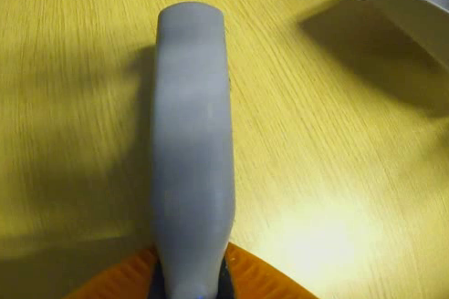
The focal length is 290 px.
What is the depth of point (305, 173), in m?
0.17
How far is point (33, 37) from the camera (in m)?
0.20
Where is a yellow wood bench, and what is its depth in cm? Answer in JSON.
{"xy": [47, 101], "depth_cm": 18.1}
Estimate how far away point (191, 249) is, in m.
0.11
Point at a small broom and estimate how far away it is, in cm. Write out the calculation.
Position in the image: (193, 147)
Edge pixels: (153, 220), (233, 219)
Span in pixels = √((233 − 153)² + (220 − 219)²) = 80 px
True span ≈ 3.3 cm
Depth = focal length × true span ÷ span in pixels = 290 × 3.3 ÷ 80 = 12.0 cm
